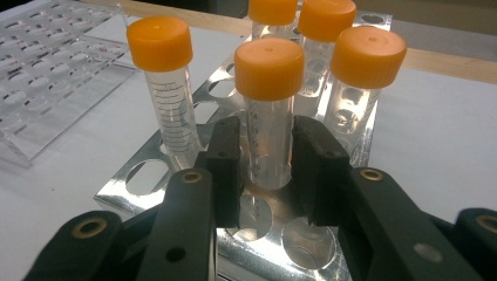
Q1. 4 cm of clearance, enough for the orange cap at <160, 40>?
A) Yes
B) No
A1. A

